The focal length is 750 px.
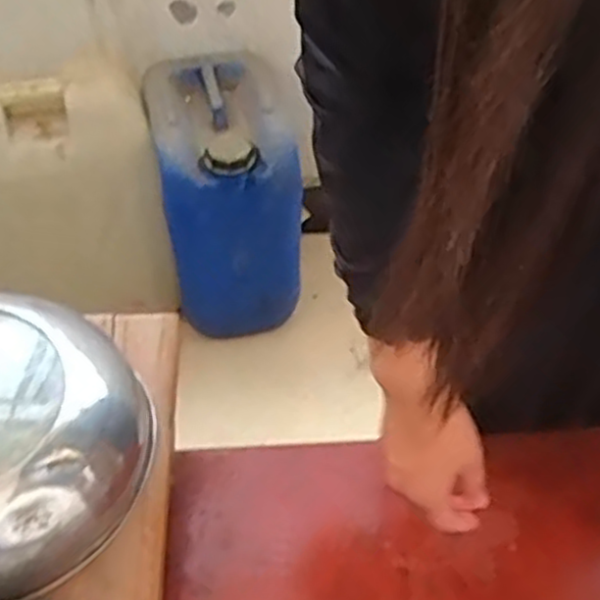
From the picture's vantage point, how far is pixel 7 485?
494 mm

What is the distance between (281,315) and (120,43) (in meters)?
0.52

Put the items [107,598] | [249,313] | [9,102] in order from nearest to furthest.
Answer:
[107,598]
[9,102]
[249,313]

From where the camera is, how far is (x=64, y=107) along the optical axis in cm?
117.8

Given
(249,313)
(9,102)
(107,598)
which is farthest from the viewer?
(249,313)

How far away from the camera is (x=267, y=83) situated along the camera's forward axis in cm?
124.9

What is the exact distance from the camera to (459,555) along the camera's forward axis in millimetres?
593

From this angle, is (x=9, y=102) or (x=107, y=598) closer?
(x=107, y=598)

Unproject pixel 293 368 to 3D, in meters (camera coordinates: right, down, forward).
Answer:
(-0.011, 0.135, 1.425)

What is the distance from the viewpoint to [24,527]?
0.49m

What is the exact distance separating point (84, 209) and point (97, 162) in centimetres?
7.8

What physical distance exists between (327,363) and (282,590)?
85.9 cm

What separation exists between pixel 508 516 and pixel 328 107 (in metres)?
0.39

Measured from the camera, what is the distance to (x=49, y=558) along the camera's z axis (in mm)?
509

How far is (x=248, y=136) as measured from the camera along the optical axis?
1169 millimetres

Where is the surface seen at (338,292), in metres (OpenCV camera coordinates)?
(0.078, -0.008, 1.485)

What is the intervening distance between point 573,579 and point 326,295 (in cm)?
94.1

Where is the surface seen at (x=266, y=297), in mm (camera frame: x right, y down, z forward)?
(-59, 2, 1364)

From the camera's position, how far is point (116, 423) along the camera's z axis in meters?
0.56

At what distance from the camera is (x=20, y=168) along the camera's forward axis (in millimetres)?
1106

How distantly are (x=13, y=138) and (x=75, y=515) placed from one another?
774 millimetres
